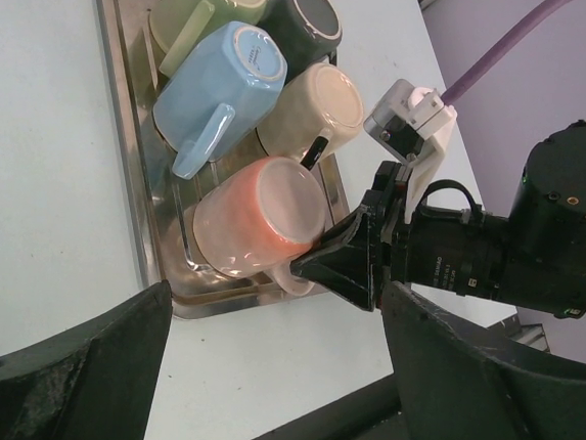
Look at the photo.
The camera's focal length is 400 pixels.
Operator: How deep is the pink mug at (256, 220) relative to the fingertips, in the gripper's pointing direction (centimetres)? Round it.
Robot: Approximately 12 centimetres.
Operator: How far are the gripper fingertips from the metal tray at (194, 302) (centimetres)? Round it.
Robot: Around 20 centimetres to the metal tray at (194, 302).
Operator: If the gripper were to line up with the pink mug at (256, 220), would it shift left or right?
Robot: Left for the pink mug at (256, 220).
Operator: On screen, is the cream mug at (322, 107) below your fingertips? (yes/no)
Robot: No.
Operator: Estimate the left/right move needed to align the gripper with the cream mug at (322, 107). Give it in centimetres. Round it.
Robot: About 4 centimetres to the right, I think.
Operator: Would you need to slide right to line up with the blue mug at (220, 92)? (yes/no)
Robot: No
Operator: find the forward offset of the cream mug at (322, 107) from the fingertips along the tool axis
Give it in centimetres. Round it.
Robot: The cream mug at (322, 107): 26 centimetres.
